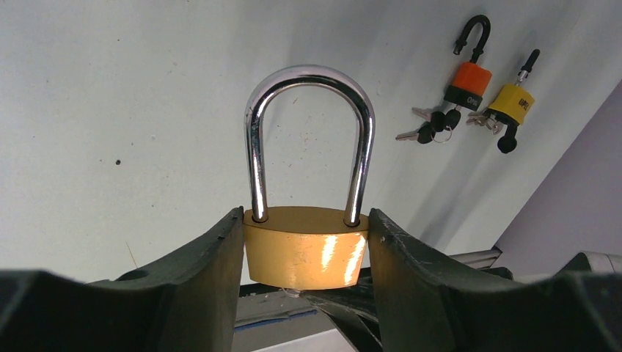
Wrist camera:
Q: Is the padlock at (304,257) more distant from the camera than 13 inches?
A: No.
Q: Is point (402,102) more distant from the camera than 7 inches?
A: Yes.
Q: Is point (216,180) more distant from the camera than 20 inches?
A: No.
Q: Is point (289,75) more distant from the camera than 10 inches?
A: No.
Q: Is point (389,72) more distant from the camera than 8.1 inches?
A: Yes.
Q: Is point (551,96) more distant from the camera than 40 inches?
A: No.
